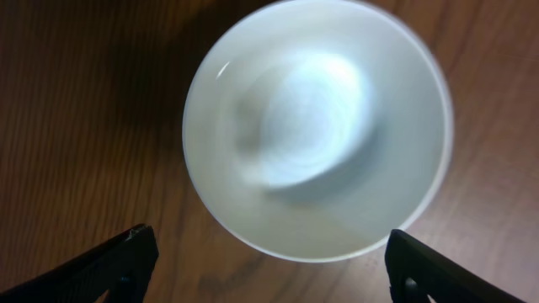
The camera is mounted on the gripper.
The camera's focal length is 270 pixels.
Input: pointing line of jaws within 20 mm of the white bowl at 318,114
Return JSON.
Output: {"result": false}
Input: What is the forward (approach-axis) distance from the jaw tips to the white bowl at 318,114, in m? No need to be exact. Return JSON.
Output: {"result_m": 0.09}
